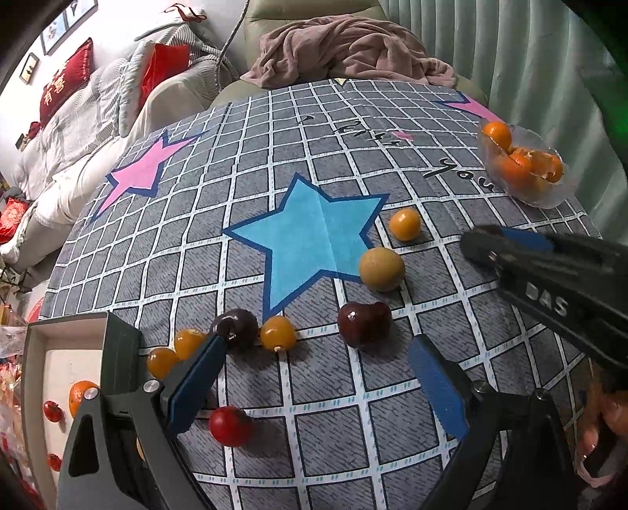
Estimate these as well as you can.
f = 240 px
**Question:** Tell me if the dark cherry located at (x=365, y=323) is farther away than the orange kumquat located at (x=404, y=224).
**Answer:** No.

**Question:** The red cherry tomato located at (x=229, y=426) vs the tan round fruit located at (x=380, y=268): is the first one nearer the camera?
**Answer:** Yes.

**Question:** How far is point (x=209, y=336) from me, looking through this camera?
**Answer:** 4.1 inches.

**Question:** Say the depth of point (x=242, y=121).
**Answer:** 12.4 inches.

**Question:** Depth to point (x=320, y=336), please.
**Answer:** 5.3 inches.

